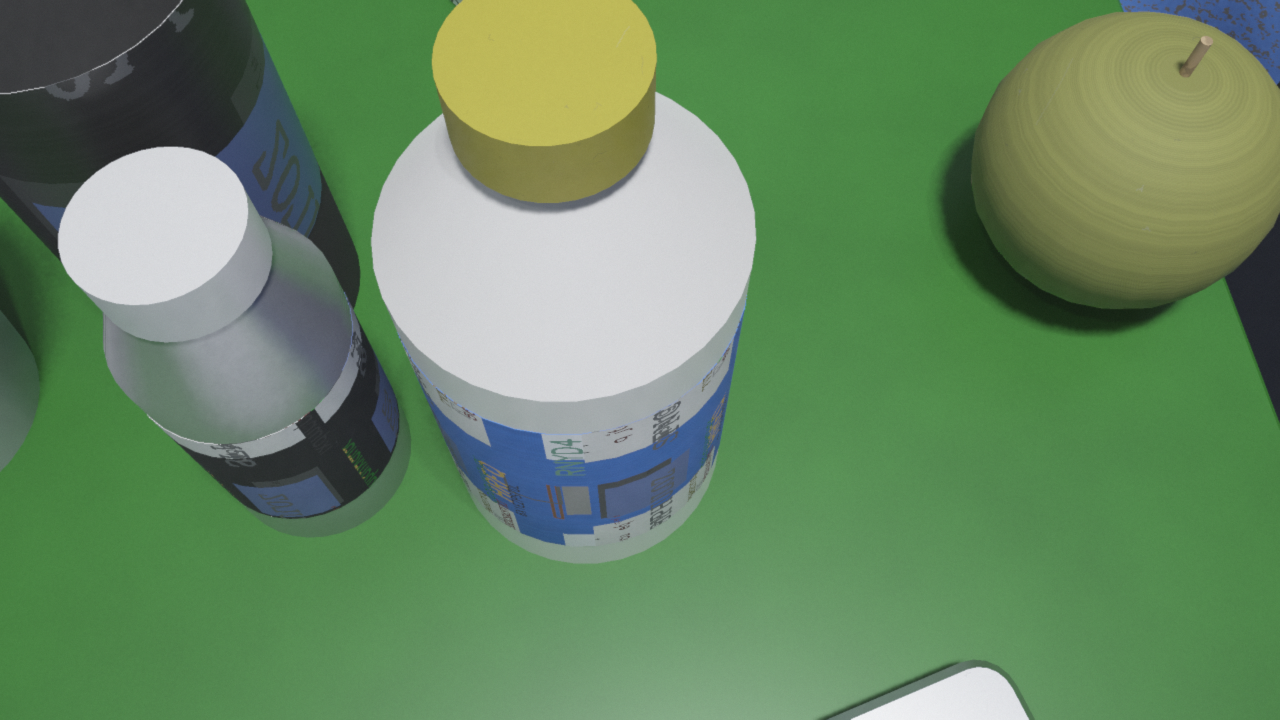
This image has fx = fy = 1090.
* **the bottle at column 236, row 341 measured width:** 4 cm
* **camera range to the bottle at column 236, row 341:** 19 cm
